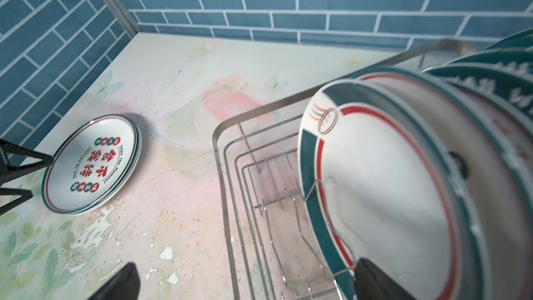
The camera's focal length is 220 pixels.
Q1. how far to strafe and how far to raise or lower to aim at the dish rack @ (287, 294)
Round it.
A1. right: 0.06 m, then down: 0.18 m

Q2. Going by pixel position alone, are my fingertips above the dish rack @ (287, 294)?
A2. yes

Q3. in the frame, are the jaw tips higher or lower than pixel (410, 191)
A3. lower

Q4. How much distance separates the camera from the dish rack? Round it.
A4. 0.27 m

